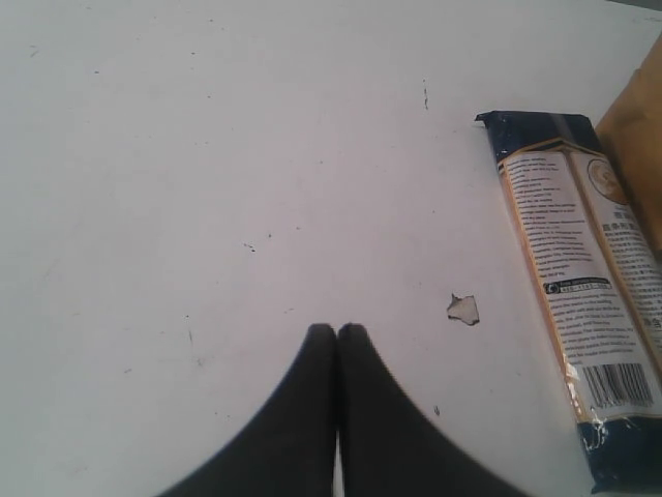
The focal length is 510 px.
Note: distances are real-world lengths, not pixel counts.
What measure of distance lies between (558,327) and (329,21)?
34.8cm

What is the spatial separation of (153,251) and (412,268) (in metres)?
0.161

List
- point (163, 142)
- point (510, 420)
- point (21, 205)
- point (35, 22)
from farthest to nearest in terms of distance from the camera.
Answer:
point (35, 22) > point (163, 142) > point (21, 205) > point (510, 420)

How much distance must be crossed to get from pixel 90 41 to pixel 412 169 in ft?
0.936

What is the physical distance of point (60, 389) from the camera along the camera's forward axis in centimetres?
25.3

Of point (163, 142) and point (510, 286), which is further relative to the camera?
point (163, 142)

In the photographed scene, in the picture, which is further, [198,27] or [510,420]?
[198,27]

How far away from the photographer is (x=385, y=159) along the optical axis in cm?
38.6

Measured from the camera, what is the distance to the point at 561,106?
0.455 m

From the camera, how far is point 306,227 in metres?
0.336

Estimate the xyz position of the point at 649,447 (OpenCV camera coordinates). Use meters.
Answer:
(0.157, 0.109, 0.252)

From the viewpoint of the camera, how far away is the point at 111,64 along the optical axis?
41.2 cm

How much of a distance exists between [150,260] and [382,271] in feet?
0.464

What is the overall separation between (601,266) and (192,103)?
310mm

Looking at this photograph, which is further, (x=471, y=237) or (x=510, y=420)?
(x=471, y=237)

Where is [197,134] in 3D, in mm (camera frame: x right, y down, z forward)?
(-98, -67, 377)

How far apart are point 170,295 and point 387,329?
0.127m

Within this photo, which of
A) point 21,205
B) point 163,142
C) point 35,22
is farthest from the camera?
point 35,22

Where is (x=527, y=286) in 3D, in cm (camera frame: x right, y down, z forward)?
(12.7, 3.9, 33.1)

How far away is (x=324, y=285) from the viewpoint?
0.310 metres

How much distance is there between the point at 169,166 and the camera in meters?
0.353

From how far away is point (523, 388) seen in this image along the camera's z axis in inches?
11.27

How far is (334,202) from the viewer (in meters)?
0.353
